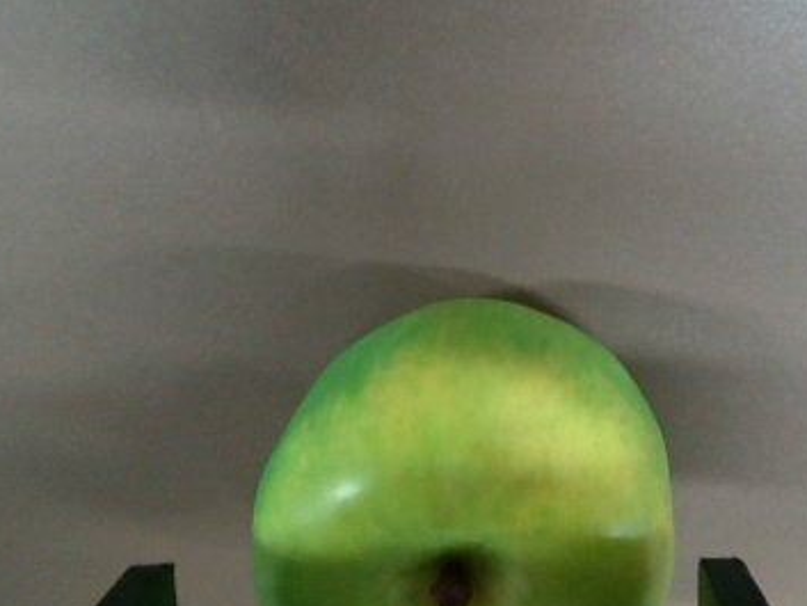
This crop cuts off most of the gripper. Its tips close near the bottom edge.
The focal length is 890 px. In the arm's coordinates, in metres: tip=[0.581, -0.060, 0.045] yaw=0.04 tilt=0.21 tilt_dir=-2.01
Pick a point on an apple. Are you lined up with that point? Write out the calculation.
Apple: pixel (462, 515)
Spot straight below the gripper: (438, 577)
Error right in the picture ~ 0.007 m
Error up in the picture ~ 0.021 m
Picture right, in the arm's axes = (cos(yaw), sin(yaw)) = (cos(0.04), sin(0.04)) = (0.999, 0.040)
Picture up, in the arm's axes = (-sin(yaw), cos(yaw)) = (-0.040, 0.999)
Move = error right * picture right + error up * picture up = 0.007 * (0.999, 0.040) + 0.021 * (-0.040, 0.999) = (0.006, 0.021) m
Target = tip + move = (0.581, -0.060) + (0.006, 0.021) = (0.587, -0.039) m
Length of the move = sqrt(0.006**2 + 0.021**2) = 0.022 m
Lined up (within 0.02 m)? 0.022 >= 0.02, so no
